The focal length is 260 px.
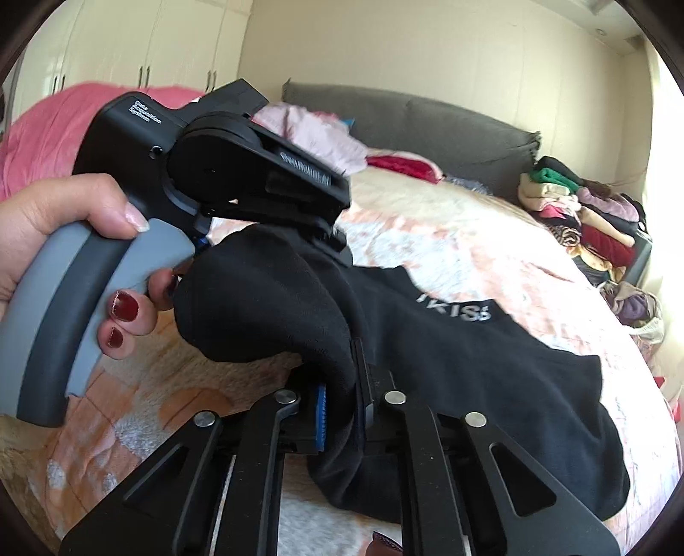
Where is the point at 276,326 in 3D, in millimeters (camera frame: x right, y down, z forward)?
(-22, 15, 88)

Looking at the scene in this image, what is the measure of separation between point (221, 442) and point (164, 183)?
0.10 meters

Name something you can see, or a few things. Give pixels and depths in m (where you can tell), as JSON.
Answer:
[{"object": "black garment", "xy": [449, 364], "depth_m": 0.188}, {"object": "grey headboard", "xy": [428, 124], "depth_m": 1.623}, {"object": "dark crate", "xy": [641, 252]}]

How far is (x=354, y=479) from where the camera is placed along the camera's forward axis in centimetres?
11.0

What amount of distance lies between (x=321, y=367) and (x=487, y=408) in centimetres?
14.6

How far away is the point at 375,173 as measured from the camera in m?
1.20

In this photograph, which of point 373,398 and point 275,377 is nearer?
point 373,398

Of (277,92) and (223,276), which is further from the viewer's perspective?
(277,92)

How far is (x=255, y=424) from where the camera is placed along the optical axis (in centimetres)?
6.3

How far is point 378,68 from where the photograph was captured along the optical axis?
1644 millimetres

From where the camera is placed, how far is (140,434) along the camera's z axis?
10.5 centimetres

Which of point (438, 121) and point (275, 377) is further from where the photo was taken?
point (438, 121)

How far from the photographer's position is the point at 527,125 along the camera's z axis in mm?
1450

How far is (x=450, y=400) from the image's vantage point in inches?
6.27

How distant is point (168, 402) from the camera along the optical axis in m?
0.13

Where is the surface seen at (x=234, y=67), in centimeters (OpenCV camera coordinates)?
(-110.1, -223.7, 190.1)

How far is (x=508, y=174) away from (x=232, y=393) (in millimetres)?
2072

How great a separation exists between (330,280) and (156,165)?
0.11 meters
